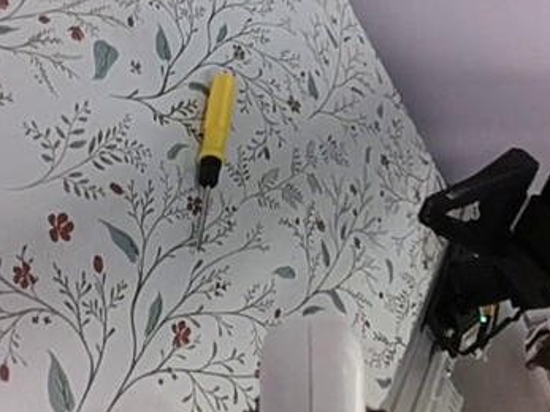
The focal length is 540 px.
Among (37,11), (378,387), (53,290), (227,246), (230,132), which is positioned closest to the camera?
(53,290)

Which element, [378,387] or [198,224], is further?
[378,387]

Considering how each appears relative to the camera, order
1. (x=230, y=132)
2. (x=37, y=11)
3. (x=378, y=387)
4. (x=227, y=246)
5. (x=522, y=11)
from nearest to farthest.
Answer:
(x=37, y=11) < (x=227, y=246) < (x=230, y=132) < (x=378, y=387) < (x=522, y=11)

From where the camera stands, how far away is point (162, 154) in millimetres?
350

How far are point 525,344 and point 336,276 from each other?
53.1 cm

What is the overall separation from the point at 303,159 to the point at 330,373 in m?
0.41

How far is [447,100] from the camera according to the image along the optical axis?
0.74m

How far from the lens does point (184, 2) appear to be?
1.364 ft

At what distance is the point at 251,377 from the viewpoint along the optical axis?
0.35 metres

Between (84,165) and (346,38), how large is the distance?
434 mm

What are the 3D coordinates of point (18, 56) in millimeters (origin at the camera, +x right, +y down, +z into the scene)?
(-150, -84, 282)

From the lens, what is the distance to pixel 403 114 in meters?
0.71

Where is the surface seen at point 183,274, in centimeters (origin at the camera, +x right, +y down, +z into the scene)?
(-5.7, 4.3, 33.3)

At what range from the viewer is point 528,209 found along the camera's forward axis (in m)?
0.30

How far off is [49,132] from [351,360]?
256 mm

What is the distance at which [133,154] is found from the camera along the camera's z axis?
332mm

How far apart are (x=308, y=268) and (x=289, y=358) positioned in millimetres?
354

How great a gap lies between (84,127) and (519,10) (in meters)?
0.59

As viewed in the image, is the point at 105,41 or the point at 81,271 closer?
the point at 81,271

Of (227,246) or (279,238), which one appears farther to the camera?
(279,238)

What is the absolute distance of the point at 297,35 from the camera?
545 millimetres

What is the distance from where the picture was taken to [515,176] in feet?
0.90

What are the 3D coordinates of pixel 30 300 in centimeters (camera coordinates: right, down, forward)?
(-12.2, 4.8, 25.0)
